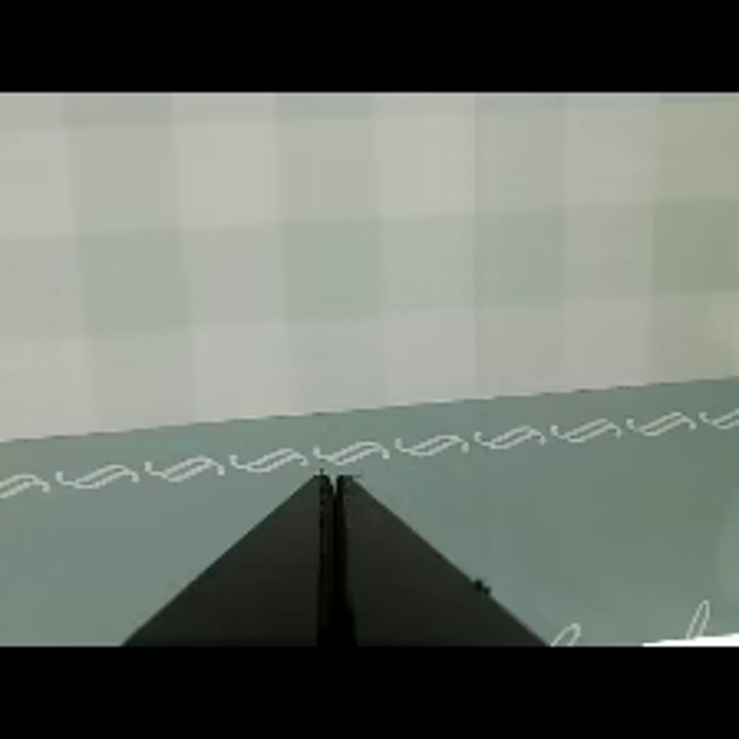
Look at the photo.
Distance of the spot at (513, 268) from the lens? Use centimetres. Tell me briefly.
The estimated depth of the spot at (513, 268) from the camera is 32.8 centimetres.
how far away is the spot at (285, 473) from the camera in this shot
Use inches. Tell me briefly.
The depth of the spot at (285, 473) is 13.1 inches.
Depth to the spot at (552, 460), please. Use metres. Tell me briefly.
In camera coordinates, the spot at (552, 460) has a depth of 0.348 metres.
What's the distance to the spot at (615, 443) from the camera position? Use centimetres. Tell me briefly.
In this image, the depth of the spot at (615, 443) is roughly 35.0 centimetres.
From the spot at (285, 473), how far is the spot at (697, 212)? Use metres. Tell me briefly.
distance from the spot at (285, 473) to the spot at (697, 212) is roughly 0.206 metres
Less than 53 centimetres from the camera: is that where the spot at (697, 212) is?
yes
